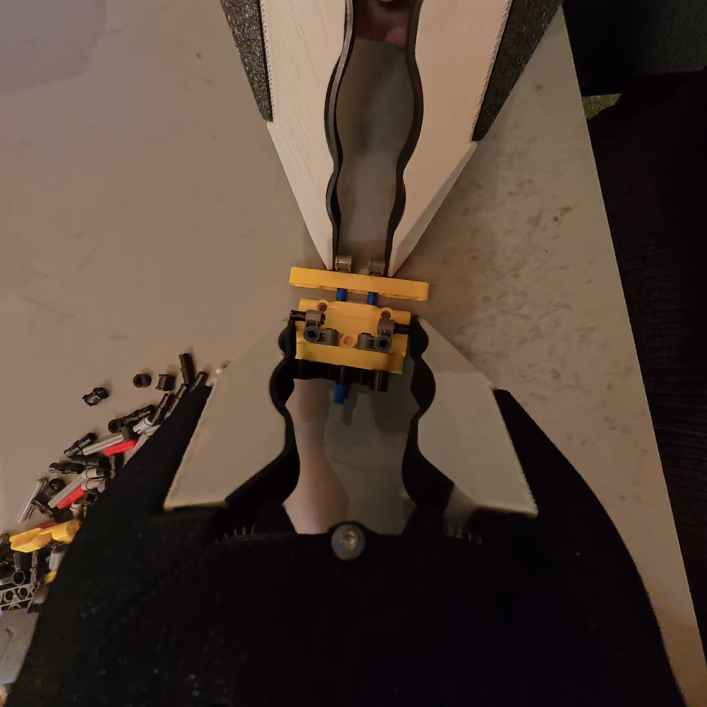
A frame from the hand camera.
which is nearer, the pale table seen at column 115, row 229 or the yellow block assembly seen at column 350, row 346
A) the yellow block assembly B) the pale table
A

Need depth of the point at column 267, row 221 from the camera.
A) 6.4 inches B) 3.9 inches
A

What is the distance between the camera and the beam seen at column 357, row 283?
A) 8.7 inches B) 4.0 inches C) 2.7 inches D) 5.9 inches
D

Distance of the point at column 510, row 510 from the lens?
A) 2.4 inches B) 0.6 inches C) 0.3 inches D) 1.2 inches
A

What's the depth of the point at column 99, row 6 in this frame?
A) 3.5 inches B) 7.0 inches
B

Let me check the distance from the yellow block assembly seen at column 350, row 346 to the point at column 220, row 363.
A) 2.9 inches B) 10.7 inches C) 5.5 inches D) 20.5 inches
A

